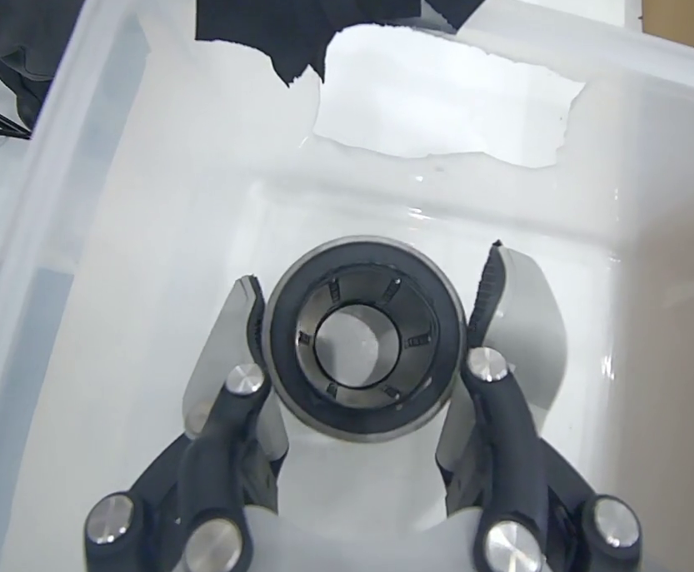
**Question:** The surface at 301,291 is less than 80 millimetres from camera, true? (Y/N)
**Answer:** N.

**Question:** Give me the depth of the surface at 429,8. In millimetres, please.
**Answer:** 83 millimetres.

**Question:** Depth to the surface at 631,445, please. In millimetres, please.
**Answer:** 147 millimetres.

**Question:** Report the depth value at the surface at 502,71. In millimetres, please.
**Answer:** 191 millimetres.

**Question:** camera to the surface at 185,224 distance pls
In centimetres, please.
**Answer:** 16.5 centimetres.

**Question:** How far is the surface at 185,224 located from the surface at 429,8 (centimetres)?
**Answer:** 12.2 centimetres.

